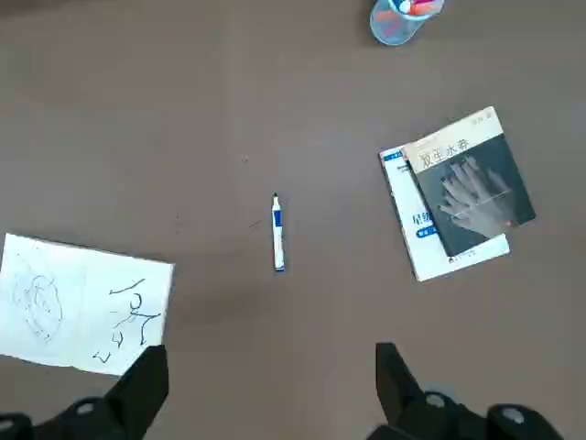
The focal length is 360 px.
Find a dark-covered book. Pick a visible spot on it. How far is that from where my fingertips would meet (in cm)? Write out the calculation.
Where the fingertips would meet: pixel (274, 346), depth ≈ 15.6 cm
Dark-covered book: pixel (464, 167), depth ≈ 60.0 cm
Ahead = object depth - fingertip depth = 60.0 - 15.6 = 44.4 cm
Right of the fingertips ≈ 29.8 cm
Down from the fingertips ≈ -14.7 cm
Total distance = √(ahead² + right² + down²) = √(44.4² + 29.8² + (-14.7)²) = 55.5 cm
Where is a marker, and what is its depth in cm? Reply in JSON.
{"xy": [277, 219], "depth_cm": 61.3}
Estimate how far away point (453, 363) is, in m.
0.649
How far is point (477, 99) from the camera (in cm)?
61.9
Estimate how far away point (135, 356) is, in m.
0.625
